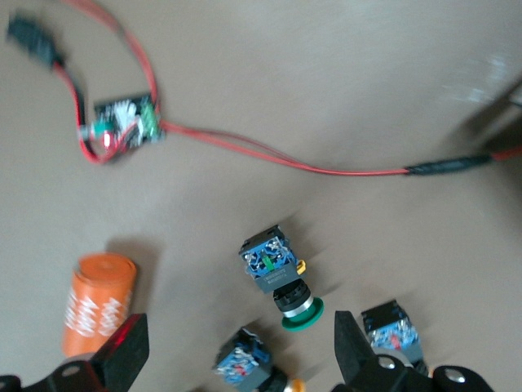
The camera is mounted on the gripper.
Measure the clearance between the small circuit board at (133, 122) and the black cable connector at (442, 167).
Around 18.6 cm.

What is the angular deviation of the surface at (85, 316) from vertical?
Around 87 deg.

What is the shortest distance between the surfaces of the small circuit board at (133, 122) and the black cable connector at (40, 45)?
Around 3.5 cm.

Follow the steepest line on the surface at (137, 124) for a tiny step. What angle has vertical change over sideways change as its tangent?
Around 4 deg.

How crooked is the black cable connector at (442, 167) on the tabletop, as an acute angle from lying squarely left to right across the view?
Around 9 deg.

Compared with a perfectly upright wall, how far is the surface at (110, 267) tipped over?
Around 6 deg.

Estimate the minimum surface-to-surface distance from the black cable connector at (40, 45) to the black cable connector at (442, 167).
Around 26.7 cm.

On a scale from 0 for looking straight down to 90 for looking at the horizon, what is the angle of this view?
Around 15 deg.

